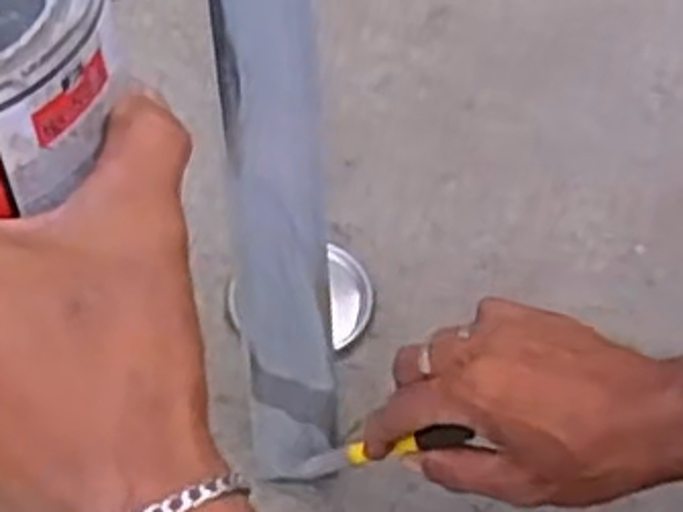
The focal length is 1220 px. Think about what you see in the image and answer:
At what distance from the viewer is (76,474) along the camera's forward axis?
0.922 feet

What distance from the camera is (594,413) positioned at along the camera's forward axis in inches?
20.80

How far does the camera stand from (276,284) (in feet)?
2.097

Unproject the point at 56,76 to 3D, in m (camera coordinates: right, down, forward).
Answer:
(-0.074, -0.047, 0.310)

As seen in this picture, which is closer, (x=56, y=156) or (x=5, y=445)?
(x=5, y=445)

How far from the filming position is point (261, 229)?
2.038 ft

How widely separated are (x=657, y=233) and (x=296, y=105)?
351 mm

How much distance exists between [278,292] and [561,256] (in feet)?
0.856

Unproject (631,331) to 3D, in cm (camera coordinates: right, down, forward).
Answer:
(17.9, 4.7, 79.2)

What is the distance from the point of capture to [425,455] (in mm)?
573

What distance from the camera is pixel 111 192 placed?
31.7 centimetres

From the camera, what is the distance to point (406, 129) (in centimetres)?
86.9

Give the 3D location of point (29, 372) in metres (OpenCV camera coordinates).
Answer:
(-0.074, 0.027, 0.283)

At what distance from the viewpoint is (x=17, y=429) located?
0.285m

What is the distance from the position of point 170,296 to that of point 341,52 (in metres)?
0.638

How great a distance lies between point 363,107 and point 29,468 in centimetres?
61.7

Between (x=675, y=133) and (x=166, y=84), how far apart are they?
362 millimetres

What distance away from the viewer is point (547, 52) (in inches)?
35.98

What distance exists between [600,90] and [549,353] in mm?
392

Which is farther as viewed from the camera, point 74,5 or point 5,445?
point 74,5
